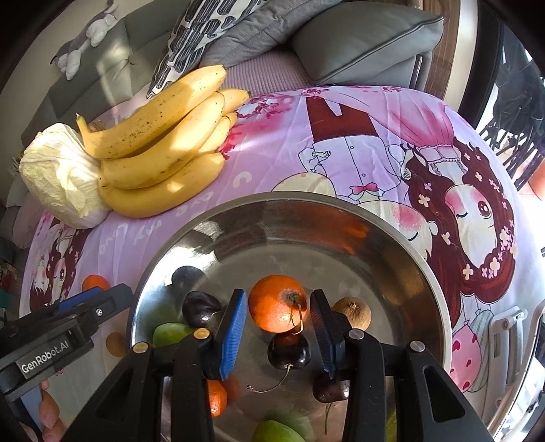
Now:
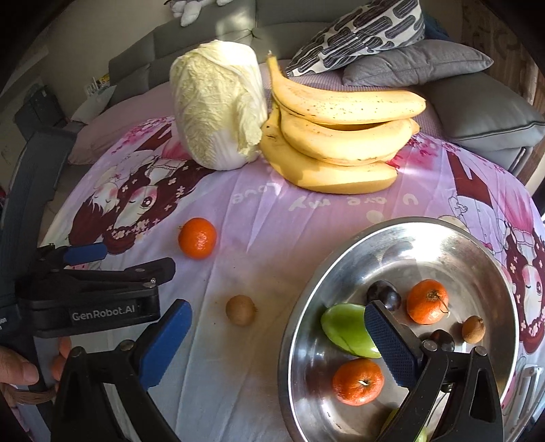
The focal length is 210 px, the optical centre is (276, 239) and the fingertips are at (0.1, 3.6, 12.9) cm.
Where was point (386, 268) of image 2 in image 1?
[211, 273]
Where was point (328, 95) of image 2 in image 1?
[118, 129]
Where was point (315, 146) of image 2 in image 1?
[125, 180]
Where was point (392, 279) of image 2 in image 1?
[223, 282]
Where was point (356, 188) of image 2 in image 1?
[180, 196]
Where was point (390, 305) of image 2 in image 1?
[202, 319]
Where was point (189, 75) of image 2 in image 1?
[27, 179]
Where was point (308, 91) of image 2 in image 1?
[105, 135]
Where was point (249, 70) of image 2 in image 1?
[61, 148]
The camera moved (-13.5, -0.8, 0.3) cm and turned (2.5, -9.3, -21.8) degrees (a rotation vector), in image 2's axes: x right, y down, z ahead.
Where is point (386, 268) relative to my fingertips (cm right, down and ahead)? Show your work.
In image 1: (211, 273)
Lens distortion: too large to triangulate
Depth by eye: about 16.8 cm
Right of the camera: about 9.8 cm
Down from the camera: about 2.6 cm
Offset = (right, down, depth) - fingertips = (9.8, 2.6, 16.8) - (0.1, 3.6, 12.9) = (9.7, -1.0, 3.9) cm
Would the fingertips close on that exact spot? no
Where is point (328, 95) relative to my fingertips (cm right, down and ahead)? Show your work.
In image 1: (118, 129)
Lens distortion: too large to triangulate
Depth by eye: about 16.7 cm
Right of the camera: about 5.2 cm
Down from the camera: about -14.4 cm
Offset = (right, down, depth) - fingertips = (5.2, -14.4, 16.7) - (0.1, 3.6, 12.9) = (5.1, -18.0, 3.8) cm
Would the fingertips close on that exact spot? no
